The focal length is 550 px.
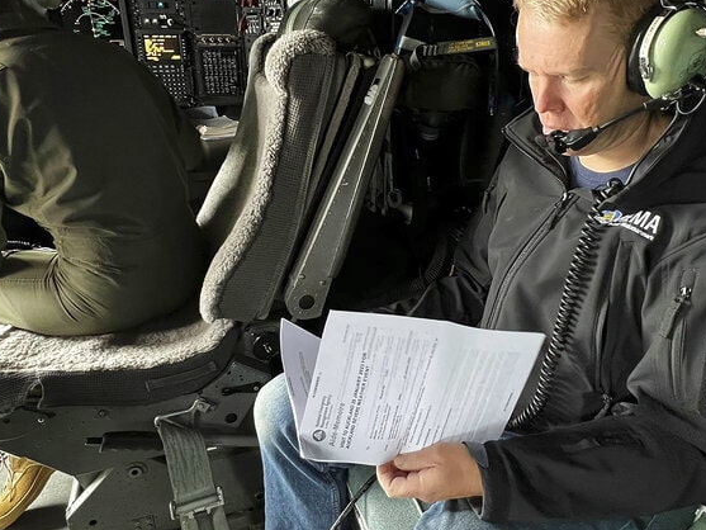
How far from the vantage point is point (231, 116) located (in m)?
2.53

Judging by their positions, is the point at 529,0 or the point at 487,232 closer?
the point at 529,0

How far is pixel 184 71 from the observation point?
7.74ft

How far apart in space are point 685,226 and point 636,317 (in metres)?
0.14

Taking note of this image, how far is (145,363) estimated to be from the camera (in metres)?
1.16

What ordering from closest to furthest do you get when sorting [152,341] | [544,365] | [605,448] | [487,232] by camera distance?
1. [605,448]
2. [544,365]
3. [487,232]
4. [152,341]

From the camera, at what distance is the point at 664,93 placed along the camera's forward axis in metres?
0.68

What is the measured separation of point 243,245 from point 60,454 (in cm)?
61

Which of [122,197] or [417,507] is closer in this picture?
[417,507]

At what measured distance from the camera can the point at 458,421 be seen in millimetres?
739

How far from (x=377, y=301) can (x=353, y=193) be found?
328mm

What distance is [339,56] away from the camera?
103 centimetres

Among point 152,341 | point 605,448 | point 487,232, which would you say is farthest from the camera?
point 152,341

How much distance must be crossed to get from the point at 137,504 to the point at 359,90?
106 cm

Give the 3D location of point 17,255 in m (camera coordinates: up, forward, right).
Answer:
(0.03, 1.41, -0.84)

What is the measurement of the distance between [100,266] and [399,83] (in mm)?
764

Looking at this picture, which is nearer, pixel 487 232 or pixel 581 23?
pixel 581 23

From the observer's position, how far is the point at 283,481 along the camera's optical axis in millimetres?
1015

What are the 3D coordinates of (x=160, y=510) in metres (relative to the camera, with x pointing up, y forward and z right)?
(-0.58, 1.36, -0.46)

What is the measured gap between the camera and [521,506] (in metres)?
0.67

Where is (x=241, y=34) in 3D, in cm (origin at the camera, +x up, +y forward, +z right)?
(101, 237, -48)

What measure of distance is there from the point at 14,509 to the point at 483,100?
1641 millimetres

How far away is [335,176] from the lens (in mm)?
1093
